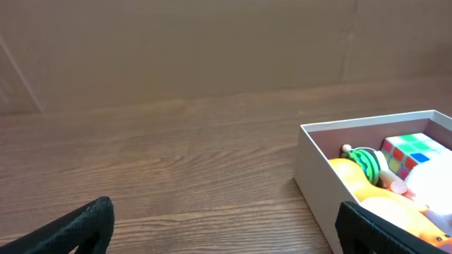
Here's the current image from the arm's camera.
the cube seen at [408, 150] side relative to gripper (left/right): Right
fingertips to the cube seen at [408, 150] along approach axis: 18.2 cm
